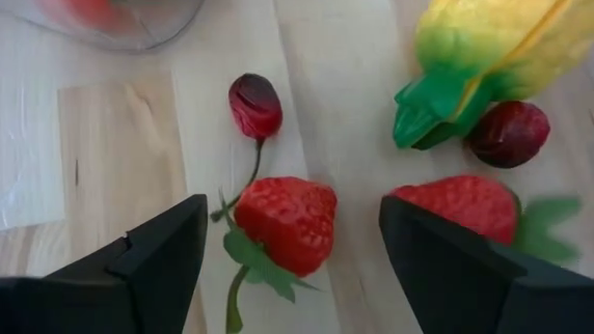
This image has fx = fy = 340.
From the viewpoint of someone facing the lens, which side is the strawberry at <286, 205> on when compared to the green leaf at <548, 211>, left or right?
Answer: right
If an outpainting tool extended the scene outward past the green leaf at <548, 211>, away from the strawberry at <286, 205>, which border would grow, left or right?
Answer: right
